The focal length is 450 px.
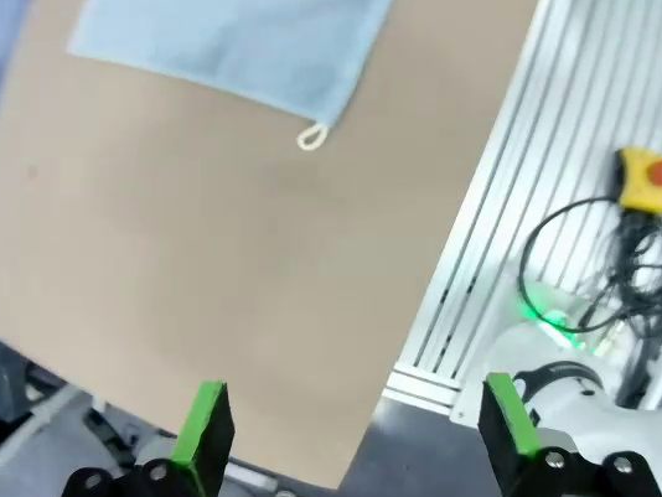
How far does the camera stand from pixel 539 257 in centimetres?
57.1

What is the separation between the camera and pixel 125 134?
0.457 meters

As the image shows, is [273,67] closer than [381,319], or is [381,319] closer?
[273,67]

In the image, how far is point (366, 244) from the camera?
454 mm

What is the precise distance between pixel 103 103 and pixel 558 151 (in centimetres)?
57.3

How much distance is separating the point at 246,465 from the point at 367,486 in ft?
1.543

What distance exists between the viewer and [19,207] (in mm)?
489

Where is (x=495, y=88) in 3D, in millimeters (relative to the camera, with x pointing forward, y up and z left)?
(410, 161, -162)

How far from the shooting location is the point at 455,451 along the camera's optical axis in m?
1.479

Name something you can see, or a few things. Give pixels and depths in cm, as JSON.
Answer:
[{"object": "towel", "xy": [239, 15], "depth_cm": 42.1}]

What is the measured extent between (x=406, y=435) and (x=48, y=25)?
1.534 meters

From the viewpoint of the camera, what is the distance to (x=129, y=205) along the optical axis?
472mm

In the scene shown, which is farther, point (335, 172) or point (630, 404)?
point (630, 404)

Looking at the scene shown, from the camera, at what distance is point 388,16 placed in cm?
40.8

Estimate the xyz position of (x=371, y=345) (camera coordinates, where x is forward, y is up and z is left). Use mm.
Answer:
(473, -103, -43)

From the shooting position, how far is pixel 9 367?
3.783 feet

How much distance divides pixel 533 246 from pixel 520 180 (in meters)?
0.092
